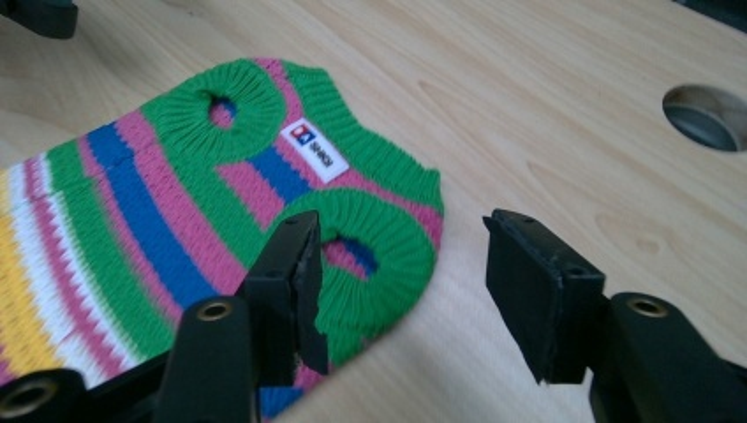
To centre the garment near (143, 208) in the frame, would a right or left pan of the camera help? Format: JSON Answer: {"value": "left"}
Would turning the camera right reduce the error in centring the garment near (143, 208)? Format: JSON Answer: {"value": "no"}
